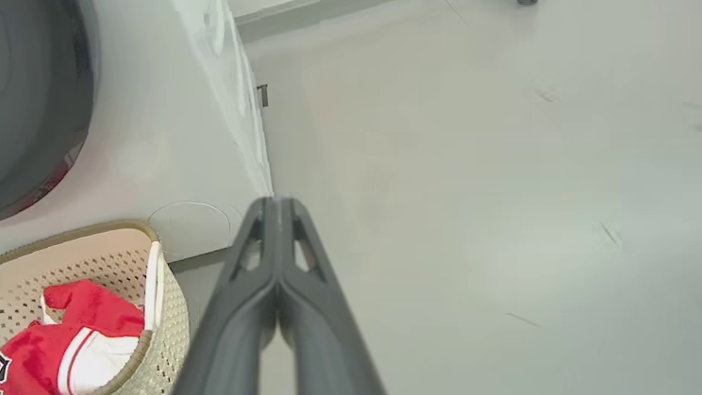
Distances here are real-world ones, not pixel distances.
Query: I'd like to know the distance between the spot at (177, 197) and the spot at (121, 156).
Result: About 8.1 cm.
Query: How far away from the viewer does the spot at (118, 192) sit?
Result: About 46.2 cm.
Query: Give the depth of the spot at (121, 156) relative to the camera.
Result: About 43.2 cm.
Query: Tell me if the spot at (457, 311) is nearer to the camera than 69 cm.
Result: Yes.
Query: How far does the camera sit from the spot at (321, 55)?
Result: About 89.8 cm.
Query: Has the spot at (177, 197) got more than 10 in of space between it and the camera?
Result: Yes.
